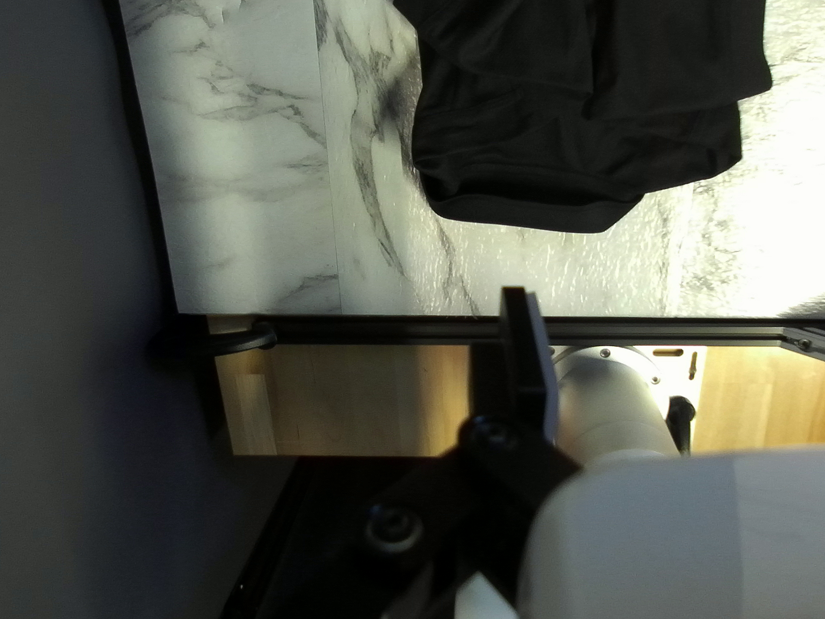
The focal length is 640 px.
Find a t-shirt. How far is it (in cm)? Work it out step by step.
Position in the image: (591, 76)
Opposite edges: (416, 107), (737, 107)
Apparent size = 737 − 416 = 321 px
Physical size ≈ 24.8 cm
Distance = focal length × physical size ÷ apparent size = 640 × 24.8 ÷ 321 = 49.4 cm
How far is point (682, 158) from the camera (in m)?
0.51
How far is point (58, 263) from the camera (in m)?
0.47
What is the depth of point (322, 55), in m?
0.51
